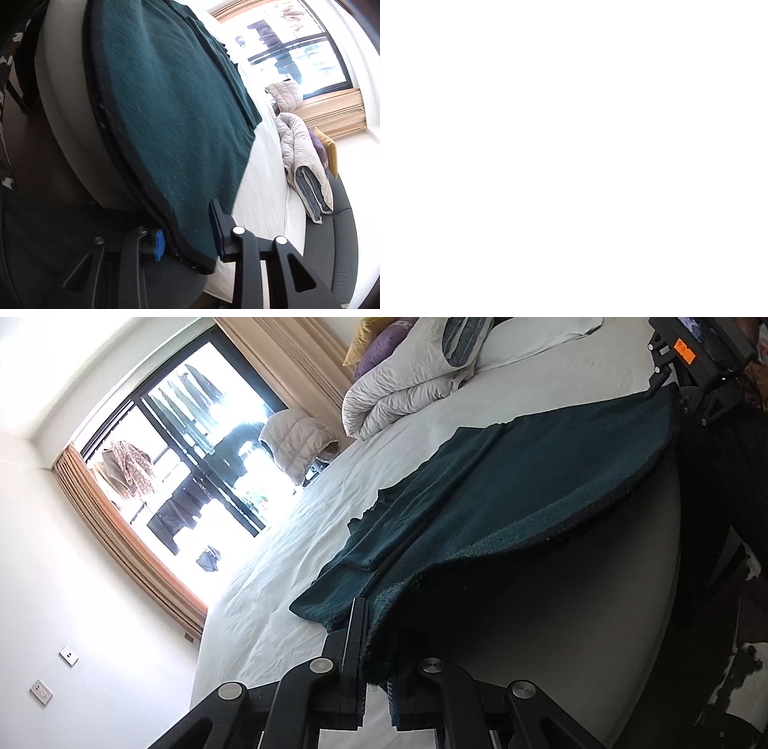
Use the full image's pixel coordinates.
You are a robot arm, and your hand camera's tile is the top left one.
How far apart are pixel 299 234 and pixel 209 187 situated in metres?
1.004

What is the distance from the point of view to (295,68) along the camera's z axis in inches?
82.18

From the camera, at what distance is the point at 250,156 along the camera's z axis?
302 mm

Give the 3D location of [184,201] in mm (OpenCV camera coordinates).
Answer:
(-6, 33, 130)

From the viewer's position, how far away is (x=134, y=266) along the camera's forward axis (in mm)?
46

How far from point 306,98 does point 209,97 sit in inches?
106.19

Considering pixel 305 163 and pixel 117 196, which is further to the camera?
pixel 305 163

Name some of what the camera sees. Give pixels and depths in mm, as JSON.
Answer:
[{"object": "folded duvet", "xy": [306, 166], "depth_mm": 756}]

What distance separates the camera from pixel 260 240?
0.066m

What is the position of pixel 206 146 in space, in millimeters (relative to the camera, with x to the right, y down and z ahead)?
(18, -22, 170)

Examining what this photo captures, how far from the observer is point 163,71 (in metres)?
0.133

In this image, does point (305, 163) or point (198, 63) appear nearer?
point (198, 63)

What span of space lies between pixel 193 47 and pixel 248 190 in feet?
0.962

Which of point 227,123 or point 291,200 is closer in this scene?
point 227,123

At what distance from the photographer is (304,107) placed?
1.724 metres

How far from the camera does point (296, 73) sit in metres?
2.173

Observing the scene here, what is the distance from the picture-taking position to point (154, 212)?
0.077 m

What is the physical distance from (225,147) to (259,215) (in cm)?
19.1
